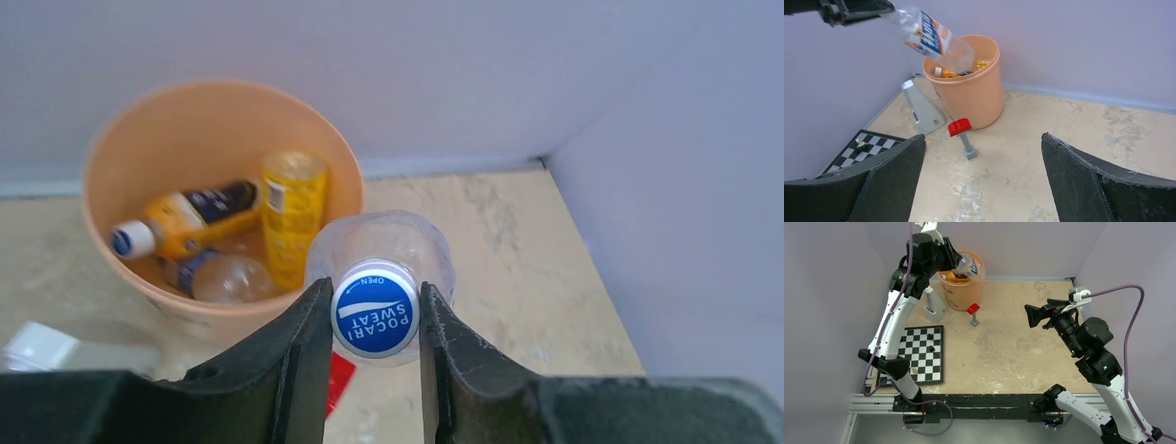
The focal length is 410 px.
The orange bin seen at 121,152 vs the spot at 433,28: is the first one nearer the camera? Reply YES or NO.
YES
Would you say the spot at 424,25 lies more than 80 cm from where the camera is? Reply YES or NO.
NO
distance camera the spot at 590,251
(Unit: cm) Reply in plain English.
The camera is separated from the spot at 590,251 by 84.9 cm.
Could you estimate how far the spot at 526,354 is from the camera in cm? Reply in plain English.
Relative to the camera, the spot at 526,354 sits at a depth of 67.9 cm.
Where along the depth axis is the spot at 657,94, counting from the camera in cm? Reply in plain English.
The picture puts the spot at 657,94 at a depth of 71.9 cm.
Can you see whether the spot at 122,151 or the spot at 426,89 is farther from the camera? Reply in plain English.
Depth comparison of the spot at 122,151 and the spot at 426,89: the farther is the spot at 426,89.
